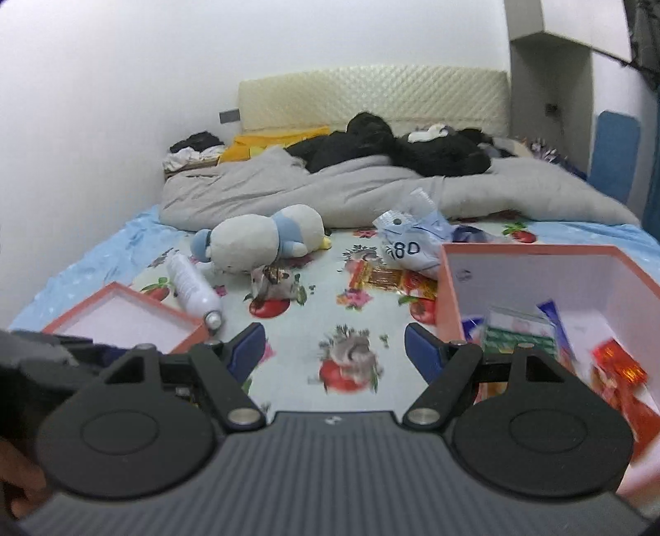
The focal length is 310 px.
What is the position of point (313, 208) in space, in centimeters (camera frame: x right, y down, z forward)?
(-5.0, -11.1, 70.0)

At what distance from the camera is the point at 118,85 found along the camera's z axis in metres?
1.240

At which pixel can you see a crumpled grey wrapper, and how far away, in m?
(274,284), 0.497 m

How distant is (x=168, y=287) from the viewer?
0.561 metres

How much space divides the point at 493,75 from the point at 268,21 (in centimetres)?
157.4

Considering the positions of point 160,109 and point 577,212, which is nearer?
point 577,212

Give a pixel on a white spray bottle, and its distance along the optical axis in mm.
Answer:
(193, 288), 445 mm

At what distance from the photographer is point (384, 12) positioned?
1.528m

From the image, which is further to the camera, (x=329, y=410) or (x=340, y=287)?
(x=340, y=287)

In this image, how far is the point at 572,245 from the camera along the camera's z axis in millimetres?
346

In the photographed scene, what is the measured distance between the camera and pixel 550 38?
1090 mm

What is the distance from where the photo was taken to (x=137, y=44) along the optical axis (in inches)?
50.24

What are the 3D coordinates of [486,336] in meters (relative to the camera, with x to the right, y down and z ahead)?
(0.163, 0.087, 0.295)

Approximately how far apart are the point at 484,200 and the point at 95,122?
1818 millimetres

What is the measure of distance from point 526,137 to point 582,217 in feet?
4.678

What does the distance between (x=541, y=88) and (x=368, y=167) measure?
67.16 inches

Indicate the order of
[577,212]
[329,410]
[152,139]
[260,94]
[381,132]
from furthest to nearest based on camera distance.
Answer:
[260,94] > [152,139] > [381,132] > [577,212] > [329,410]

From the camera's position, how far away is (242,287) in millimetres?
541

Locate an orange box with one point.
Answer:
(447,288)

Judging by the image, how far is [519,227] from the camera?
66.2 cm
